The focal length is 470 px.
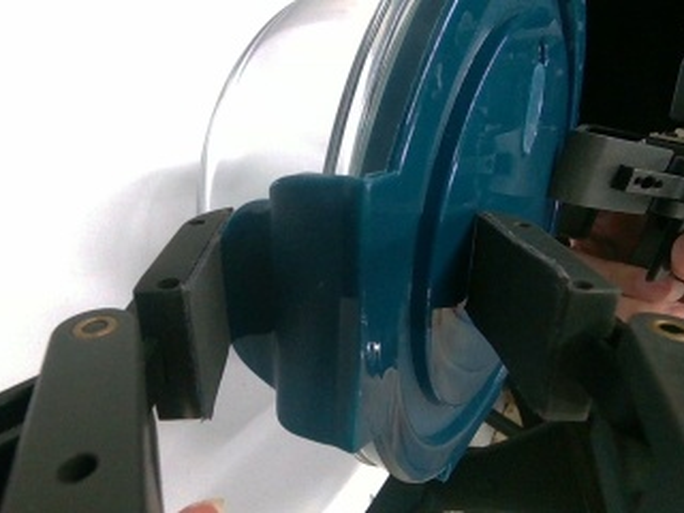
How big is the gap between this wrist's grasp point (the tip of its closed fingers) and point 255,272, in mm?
23

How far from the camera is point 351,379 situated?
8.9cm

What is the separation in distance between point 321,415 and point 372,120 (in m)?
0.059

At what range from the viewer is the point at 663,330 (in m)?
0.071

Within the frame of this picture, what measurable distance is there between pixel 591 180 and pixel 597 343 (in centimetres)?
9.7

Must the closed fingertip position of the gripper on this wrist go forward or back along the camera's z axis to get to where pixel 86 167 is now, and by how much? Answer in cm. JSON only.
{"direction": "forward", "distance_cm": 3.6}

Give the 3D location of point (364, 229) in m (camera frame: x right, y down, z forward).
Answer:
(0.004, -0.005, 0.081)

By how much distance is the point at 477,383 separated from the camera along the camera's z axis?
0.159 metres

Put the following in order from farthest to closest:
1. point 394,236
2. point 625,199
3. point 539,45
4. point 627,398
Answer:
point 625,199 > point 539,45 > point 394,236 > point 627,398

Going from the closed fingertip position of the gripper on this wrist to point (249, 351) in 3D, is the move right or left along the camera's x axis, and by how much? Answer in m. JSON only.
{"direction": "left", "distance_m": 0.022}

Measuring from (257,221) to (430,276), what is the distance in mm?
38

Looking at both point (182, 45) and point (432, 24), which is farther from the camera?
point (182, 45)

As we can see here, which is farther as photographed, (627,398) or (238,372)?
(238,372)

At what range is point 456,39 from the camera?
9.0cm

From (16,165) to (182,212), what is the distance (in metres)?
0.054

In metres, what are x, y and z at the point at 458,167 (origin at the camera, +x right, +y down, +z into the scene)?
(0.024, -0.019, 0.099)

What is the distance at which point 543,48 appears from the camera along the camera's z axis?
5.12 inches

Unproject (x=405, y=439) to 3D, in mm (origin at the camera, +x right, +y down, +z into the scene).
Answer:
(15, 44, 111)

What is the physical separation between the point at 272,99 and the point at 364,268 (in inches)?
4.62

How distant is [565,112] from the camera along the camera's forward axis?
0.165 metres

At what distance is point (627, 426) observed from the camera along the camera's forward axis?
0.066 metres

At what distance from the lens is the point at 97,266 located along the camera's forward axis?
0.456 ft

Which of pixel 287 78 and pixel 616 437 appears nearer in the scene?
pixel 616 437

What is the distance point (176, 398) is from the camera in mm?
78

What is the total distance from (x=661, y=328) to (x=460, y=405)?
8.5cm

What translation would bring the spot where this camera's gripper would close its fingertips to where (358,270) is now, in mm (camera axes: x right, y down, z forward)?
(2, 7, -25)

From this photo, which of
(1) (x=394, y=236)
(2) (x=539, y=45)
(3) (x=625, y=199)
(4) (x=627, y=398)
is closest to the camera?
(4) (x=627, y=398)
